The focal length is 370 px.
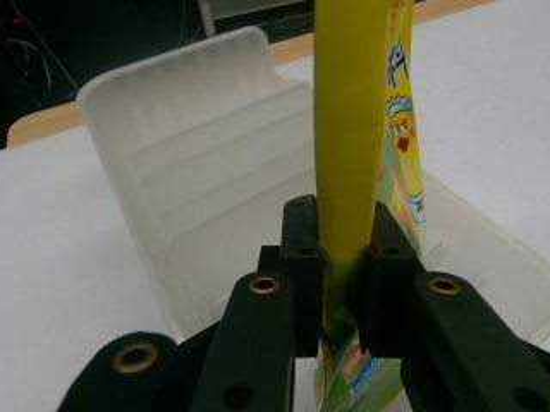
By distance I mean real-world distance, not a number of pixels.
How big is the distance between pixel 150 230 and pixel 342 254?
201mm

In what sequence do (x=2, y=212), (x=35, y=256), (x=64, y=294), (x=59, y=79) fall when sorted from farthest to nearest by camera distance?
(x=59, y=79), (x=2, y=212), (x=35, y=256), (x=64, y=294)

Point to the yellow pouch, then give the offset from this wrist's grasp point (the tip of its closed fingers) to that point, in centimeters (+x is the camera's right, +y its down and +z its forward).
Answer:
(356, 129), offset (0.0, -2.2, -4.2)

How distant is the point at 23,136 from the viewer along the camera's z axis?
393mm

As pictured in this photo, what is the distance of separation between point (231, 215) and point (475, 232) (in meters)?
0.159

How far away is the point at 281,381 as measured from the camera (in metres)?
0.051

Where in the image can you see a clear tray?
(189, 162)

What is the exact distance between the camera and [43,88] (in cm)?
152.4

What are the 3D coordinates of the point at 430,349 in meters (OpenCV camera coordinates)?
(0.027, 0.025, 0.063)

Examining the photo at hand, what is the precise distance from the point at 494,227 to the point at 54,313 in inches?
10.77

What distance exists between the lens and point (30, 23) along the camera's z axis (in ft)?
4.883

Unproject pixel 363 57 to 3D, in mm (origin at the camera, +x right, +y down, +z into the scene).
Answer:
(16, -26, 65)

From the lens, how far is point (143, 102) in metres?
0.245

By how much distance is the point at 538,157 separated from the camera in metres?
0.264

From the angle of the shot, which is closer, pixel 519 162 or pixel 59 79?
pixel 519 162

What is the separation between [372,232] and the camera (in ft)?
0.288

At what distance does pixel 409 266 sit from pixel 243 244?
0.559 feet

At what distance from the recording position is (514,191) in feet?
0.803

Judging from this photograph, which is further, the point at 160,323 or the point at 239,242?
the point at 239,242
